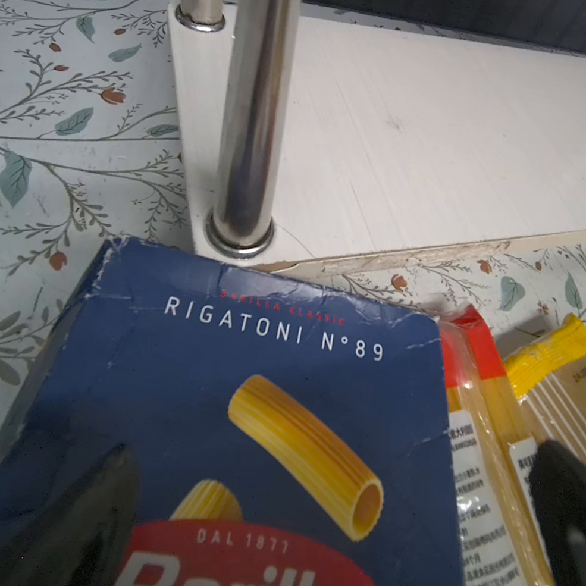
Operator: The chrome leg at (251, 63) - right of the hand or not?
Robot: No
Operator: How far in front of the tool tip does the chrome leg at (251, 63) sit along the approach axis, ignoring sideways offset? In centimetres, please. Leave out the unit.
Robot: 5.5
Operator: Find how much the chrome leg at (251, 63) is above or below the end effector axis, per the wrist camera. In centimetres, please.
Robot: up: 7.8
